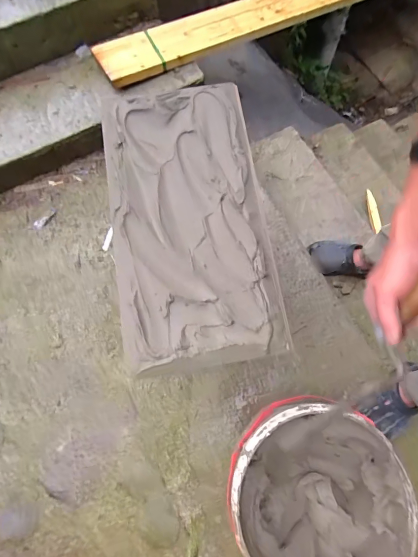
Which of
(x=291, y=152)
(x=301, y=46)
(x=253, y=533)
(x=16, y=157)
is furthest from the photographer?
(x=301, y=46)

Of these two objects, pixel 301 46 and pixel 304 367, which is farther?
pixel 301 46

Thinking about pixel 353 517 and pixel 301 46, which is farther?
pixel 301 46

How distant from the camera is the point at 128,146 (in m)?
0.720

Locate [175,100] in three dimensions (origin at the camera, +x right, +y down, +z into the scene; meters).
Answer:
(-0.066, -0.378, 0.744)

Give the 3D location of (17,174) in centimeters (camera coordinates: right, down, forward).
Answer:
(-58.7, -32.8, 114.4)

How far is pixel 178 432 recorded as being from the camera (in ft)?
3.139

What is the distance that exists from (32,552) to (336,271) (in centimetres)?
112.6

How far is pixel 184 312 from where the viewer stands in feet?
2.102

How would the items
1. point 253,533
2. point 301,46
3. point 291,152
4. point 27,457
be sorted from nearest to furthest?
point 253,533, point 27,457, point 291,152, point 301,46

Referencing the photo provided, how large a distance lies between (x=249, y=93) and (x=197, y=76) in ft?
1.747

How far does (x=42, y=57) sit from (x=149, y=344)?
1.059 meters

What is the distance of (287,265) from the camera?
1.064m

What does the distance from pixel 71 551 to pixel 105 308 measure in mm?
595

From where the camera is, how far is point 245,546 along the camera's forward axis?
608 millimetres

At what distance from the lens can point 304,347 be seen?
997 millimetres

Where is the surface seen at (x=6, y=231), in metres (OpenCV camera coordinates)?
(-0.618, -0.149, 1.146)

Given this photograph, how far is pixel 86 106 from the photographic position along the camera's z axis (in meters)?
1.116

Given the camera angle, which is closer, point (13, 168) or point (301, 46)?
point (13, 168)

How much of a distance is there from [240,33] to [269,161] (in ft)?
1.371

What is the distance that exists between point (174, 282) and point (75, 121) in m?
0.753

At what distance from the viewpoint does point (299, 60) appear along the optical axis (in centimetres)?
227.5

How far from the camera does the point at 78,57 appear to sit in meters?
1.163
